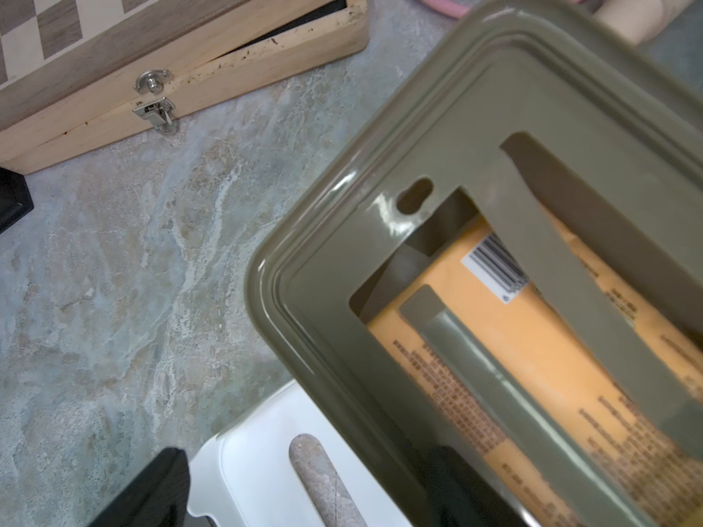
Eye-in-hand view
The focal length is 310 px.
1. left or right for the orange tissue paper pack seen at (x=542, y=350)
right
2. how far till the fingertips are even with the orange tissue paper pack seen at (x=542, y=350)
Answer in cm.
0.7 centimetres
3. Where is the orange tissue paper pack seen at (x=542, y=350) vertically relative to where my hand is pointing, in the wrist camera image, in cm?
3.4 centimetres up
